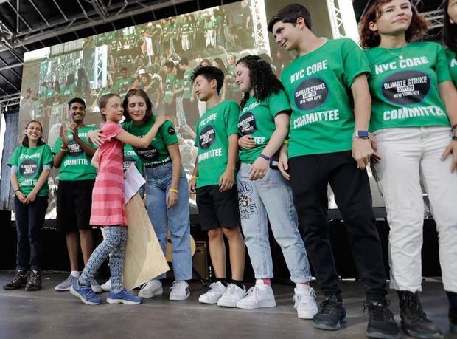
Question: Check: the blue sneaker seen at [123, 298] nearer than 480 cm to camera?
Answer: yes

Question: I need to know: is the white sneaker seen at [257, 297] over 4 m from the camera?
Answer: no

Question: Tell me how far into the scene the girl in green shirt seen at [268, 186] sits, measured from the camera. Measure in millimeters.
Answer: 2385 mm

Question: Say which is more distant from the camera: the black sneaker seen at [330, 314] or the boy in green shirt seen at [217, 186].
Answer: the boy in green shirt

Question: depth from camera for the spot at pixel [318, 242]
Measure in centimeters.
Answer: 207.2 cm

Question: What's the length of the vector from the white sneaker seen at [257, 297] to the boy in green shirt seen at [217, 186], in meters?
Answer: 0.759 m

